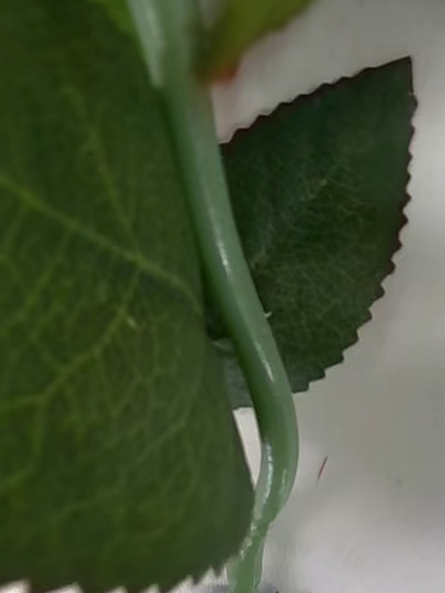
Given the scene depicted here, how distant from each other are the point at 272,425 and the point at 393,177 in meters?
0.038

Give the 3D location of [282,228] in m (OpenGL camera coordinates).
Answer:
(0.008, 0.009, -0.078)

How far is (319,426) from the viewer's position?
3.61 inches

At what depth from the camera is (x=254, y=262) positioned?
3.14 inches

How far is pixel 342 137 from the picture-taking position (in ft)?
0.249

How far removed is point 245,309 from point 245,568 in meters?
0.047

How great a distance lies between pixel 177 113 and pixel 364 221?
0.095 ft

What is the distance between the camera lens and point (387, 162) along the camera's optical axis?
0.251 feet

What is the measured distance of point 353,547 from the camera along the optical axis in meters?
0.097

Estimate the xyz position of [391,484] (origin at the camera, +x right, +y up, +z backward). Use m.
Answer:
(0.029, -0.033, -0.093)

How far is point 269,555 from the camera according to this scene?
0.100 meters

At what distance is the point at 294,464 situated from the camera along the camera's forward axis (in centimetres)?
7.9

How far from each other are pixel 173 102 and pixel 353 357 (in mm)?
46

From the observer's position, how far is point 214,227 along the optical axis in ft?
0.232

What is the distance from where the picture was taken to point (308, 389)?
90 millimetres

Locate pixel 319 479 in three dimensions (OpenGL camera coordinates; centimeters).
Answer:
(1.7, -3.2, -9.4)

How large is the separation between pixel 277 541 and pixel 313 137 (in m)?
0.070

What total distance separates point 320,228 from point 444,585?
7.1 centimetres
